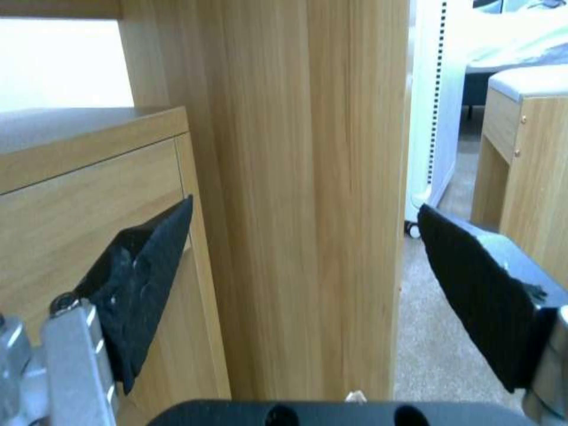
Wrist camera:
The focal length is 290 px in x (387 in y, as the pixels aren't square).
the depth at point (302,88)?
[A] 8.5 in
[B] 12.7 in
B
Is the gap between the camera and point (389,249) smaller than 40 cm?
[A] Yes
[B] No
A
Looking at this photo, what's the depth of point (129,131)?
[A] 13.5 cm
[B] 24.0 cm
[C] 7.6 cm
B
